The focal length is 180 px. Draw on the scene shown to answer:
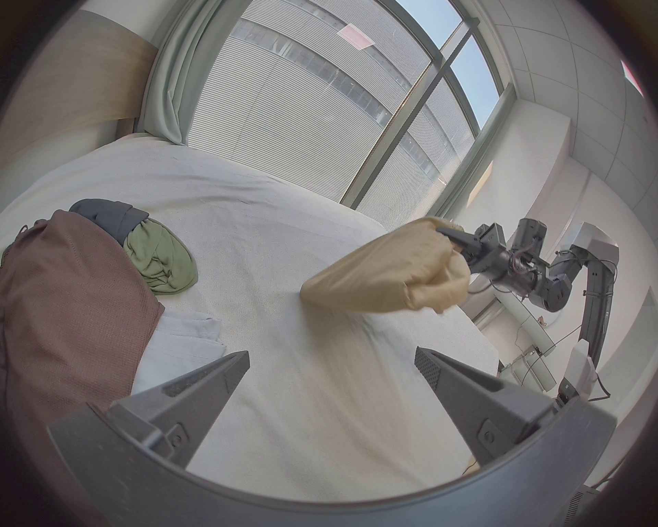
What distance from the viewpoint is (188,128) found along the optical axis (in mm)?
657

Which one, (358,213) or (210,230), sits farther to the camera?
(358,213)

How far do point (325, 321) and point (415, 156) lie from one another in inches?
67.05

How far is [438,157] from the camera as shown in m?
1.45

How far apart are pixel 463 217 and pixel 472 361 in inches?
70.12

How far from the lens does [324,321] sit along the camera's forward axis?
0.33 metres

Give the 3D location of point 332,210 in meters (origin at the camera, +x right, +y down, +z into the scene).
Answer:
(0.022, -0.323, 1.051)

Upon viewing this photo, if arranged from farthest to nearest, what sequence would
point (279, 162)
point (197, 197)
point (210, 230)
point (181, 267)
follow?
point (279, 162), point (197, 197), point (210, 230), point (181, 267)

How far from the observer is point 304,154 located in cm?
112.6

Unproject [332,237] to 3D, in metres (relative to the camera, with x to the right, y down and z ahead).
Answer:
(0.016, -0.104, 0.681)

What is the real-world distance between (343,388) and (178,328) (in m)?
0.24

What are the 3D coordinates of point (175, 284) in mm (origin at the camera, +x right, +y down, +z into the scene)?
(-214, 29, 200)

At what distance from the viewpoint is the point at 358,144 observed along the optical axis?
4.045ft

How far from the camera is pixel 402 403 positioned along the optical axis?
0.824 feet

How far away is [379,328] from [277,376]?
0.26 meters

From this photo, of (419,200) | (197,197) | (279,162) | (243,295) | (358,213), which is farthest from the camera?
(419,200)

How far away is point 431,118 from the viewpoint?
1149 mm

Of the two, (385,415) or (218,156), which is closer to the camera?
(385,415)

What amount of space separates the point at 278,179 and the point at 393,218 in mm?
1269

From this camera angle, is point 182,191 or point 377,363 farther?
point 182,191

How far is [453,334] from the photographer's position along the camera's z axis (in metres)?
0.58

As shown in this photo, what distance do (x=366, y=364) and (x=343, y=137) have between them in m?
1.41

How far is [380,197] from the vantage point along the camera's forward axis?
155.5 centimetres
